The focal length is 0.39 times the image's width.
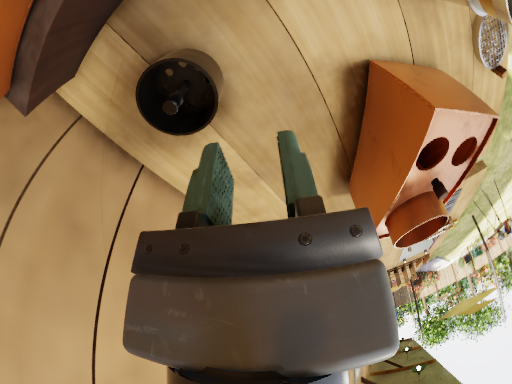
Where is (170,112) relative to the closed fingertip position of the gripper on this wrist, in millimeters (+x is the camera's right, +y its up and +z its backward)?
(-77, 51, -32)

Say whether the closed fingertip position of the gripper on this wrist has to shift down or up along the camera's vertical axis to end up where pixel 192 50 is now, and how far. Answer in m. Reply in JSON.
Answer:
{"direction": "up", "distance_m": 0.122}

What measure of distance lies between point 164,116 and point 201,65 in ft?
0.284

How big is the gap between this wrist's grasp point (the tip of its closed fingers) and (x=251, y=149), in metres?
0.160

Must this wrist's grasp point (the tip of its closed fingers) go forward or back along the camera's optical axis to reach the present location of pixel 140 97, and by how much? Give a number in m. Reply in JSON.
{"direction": "forward", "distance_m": 0.034}

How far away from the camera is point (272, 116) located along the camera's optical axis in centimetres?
24.1

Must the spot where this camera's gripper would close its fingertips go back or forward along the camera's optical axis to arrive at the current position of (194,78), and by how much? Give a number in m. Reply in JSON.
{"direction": "forward", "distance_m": 0.062}

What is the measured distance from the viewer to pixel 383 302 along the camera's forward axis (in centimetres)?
4.3

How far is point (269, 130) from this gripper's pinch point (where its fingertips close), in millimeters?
144

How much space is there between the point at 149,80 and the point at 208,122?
8.6 centimetres

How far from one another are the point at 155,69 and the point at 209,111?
0.081m

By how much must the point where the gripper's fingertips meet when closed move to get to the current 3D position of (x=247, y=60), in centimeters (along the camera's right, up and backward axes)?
(-0.7, 12.1, -5.3)

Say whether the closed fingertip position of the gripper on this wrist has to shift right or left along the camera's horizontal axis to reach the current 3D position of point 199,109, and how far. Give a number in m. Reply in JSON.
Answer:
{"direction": "left", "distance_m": 0.068}

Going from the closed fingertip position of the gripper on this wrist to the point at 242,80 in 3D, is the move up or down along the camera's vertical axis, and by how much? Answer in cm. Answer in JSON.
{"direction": "up", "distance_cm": 10.5}

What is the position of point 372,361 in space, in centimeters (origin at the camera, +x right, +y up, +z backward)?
(3.2, -4.7, -3.4)

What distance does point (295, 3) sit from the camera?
0.130 meters

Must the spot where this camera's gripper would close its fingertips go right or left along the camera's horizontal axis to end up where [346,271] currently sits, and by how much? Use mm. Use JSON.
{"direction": "right", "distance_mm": 29}

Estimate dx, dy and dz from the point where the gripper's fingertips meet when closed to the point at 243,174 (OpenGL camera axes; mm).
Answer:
(-19, 7, -196)

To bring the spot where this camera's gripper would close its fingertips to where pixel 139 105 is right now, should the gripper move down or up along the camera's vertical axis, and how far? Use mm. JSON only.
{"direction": "up", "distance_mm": 67}

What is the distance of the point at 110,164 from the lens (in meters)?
0.257
